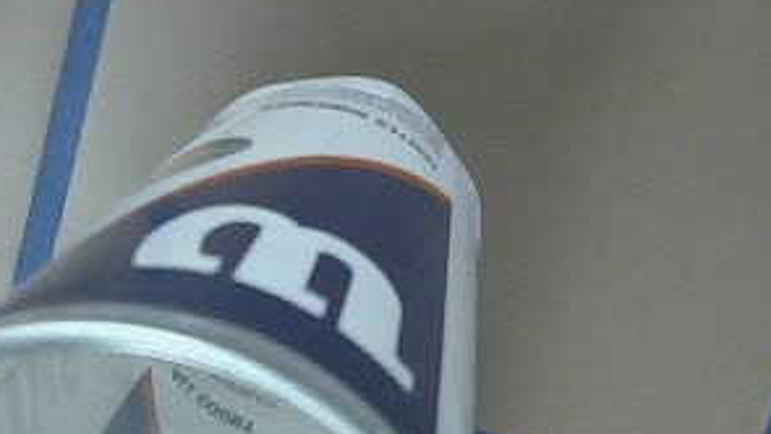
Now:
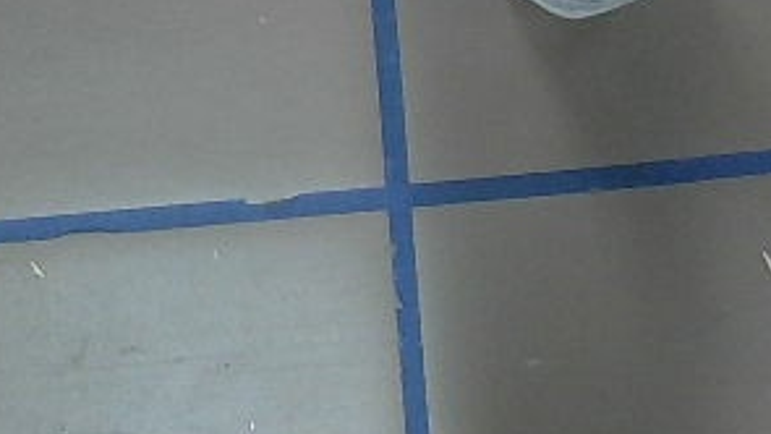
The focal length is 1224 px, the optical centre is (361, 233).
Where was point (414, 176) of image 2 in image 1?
hidden
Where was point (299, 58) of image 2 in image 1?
out of view
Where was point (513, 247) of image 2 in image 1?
out of view
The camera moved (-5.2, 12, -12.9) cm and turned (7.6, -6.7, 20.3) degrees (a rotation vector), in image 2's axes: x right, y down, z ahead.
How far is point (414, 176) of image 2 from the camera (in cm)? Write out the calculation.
Match in image 1: hidden, so can't triangulate
Depth ≈ 50.0 cm
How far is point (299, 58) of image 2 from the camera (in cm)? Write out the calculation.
Match in image 1: out of view, so can't triangulate
Depth ≈ 49.7 cm
